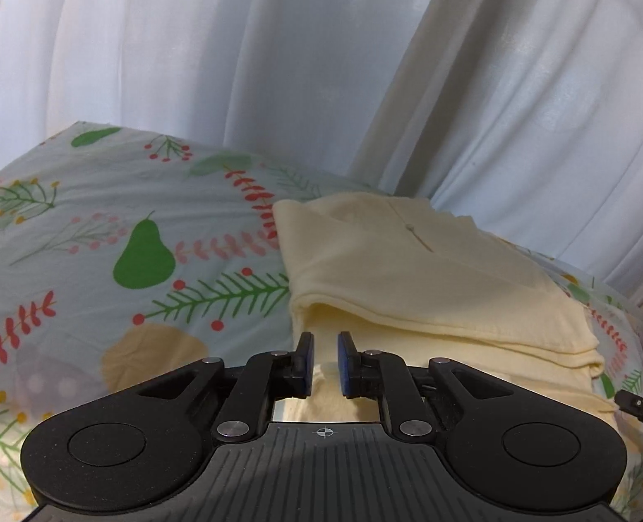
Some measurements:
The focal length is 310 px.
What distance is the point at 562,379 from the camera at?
25.7 cm

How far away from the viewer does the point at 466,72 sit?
32.1 cm

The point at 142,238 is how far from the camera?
25.5 cm

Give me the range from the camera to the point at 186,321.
21.3 cm

